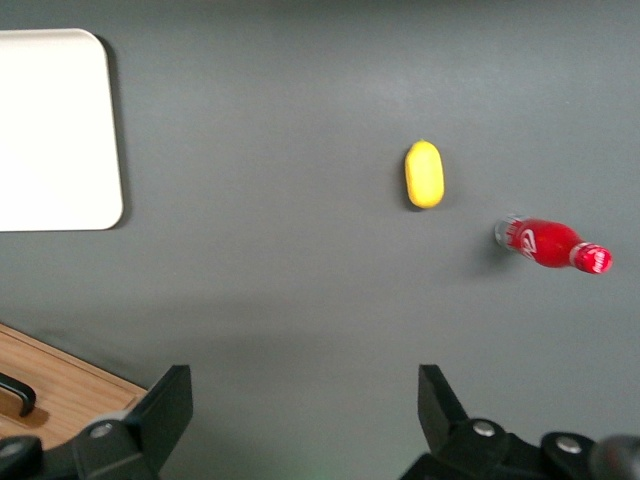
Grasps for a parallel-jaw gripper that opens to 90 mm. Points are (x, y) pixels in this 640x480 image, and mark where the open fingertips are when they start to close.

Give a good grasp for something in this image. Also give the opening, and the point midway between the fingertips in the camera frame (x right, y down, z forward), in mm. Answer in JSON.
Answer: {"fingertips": [[396, 177], [446, 172]], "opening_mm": 66, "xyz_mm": [127, -87, 508]}

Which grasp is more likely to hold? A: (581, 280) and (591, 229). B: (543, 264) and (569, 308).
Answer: A

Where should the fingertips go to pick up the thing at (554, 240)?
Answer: [[569, 279], [597, 233]]

